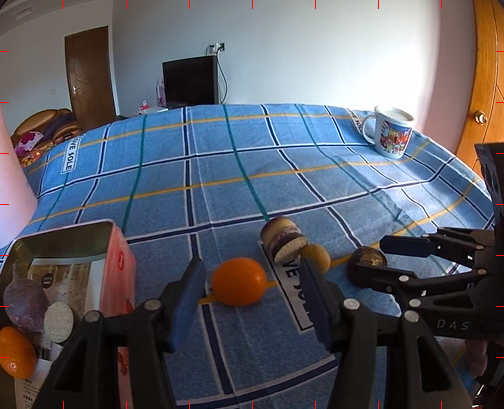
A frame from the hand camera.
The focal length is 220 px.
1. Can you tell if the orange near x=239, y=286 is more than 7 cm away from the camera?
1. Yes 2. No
1. Yes
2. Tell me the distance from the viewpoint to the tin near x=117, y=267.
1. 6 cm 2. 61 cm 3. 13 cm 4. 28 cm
3. 13 cm
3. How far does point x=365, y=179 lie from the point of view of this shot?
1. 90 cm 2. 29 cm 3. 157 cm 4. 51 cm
2. 29 cm
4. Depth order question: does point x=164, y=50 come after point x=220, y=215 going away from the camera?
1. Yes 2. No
1. Yes
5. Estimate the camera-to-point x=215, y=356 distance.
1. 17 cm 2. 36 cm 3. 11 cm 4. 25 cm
3. 11 cm
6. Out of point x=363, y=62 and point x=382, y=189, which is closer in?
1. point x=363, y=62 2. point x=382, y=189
2. point x=382, y=189
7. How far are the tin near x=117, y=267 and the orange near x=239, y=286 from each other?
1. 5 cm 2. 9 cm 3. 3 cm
2. 9 cm
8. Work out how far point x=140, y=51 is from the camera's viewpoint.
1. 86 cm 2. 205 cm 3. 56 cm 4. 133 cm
2. 205 cm
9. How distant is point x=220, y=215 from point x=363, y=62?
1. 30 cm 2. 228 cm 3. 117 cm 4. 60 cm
3. 117 cm
